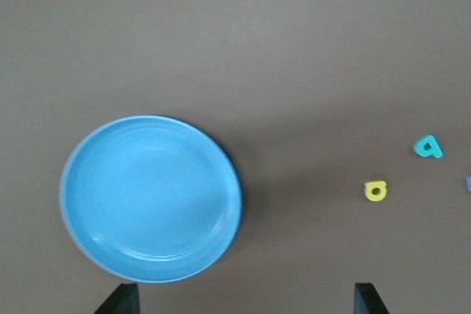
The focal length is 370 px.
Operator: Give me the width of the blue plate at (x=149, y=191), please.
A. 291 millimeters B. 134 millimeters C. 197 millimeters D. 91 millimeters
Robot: C
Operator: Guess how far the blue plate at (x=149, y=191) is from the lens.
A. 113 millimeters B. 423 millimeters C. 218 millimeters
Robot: B
